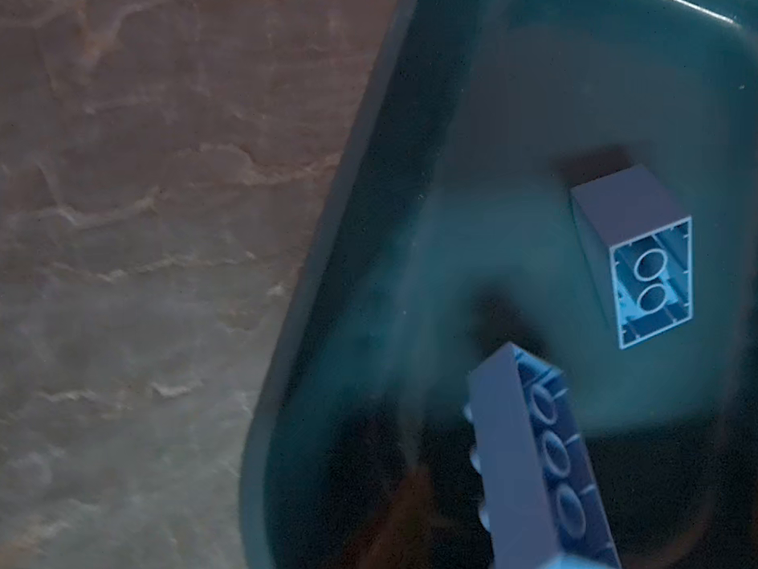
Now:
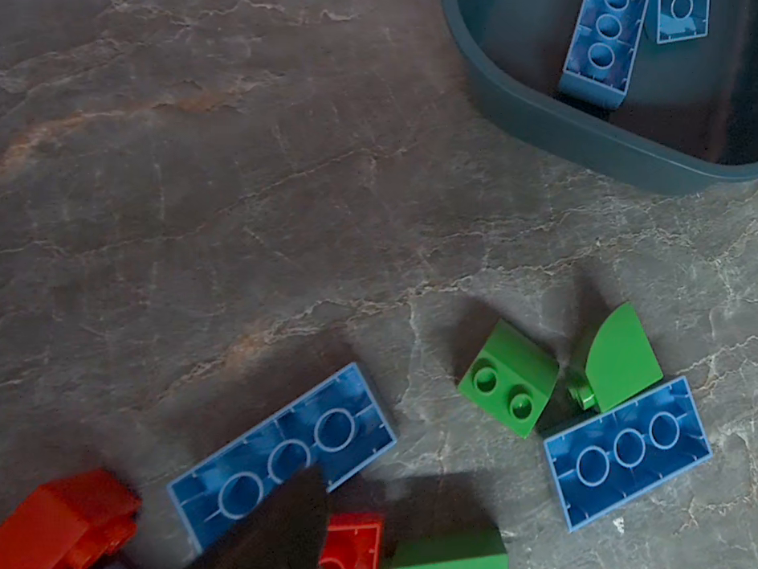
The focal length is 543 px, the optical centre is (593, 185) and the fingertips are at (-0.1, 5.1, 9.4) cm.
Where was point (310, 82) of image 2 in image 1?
[137, 504]
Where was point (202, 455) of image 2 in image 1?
out of view
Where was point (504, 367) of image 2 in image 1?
out of view
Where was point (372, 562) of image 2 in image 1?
out of view
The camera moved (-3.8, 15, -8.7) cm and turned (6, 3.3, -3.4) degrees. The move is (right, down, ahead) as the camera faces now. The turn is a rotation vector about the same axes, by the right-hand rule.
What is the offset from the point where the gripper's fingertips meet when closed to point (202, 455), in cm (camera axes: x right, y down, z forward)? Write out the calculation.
Match in image 1: out of view, so can't triangulate
Depth by eye: about 19.8 cm
Right of the camera: about -14.3 cm
Down from the camera: about 9.2 cm
Offset = (right, down, depth) - fingertips = (-14.3, 9.2, 19.8) - (-0.1, 5.1, 9.4) = (-14.2, 4.1, 10.4) cm
Between the fingers? no
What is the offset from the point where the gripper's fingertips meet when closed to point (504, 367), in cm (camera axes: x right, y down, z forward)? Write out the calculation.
Match in image 1: out of view, so can't triangulate
Depth by eye: about 20.6 cm
Right of the camera: about -3.4 cm
Down from the camera: about 6.5 cm
Offset = (right, down, depth) - fingertips = (-3.4, 6.5, 20.6) - (-0.1, 5.1, 9.4) = (-3.3, 1.4, 11.2) cm
Between the fingers? no
